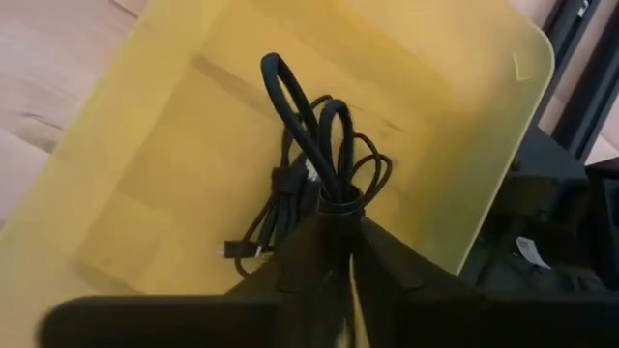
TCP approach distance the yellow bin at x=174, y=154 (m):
0.089
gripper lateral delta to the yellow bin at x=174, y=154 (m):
0.092 to the left
